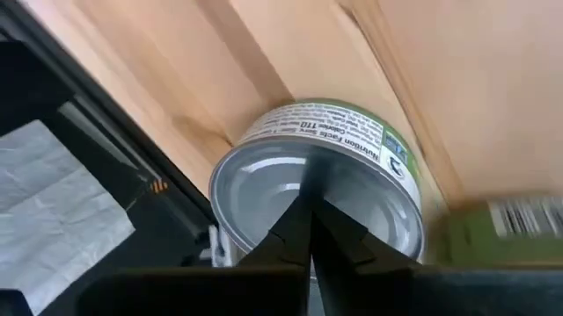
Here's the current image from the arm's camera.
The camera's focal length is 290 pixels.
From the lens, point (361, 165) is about 89 millimetres away.
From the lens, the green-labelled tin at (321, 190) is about 101 millimetres away.
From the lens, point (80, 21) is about 121 millimetres away.
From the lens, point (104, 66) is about 132 millimetres away.
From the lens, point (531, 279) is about 35 millimetres away.
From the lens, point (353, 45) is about 94 millimetres away.
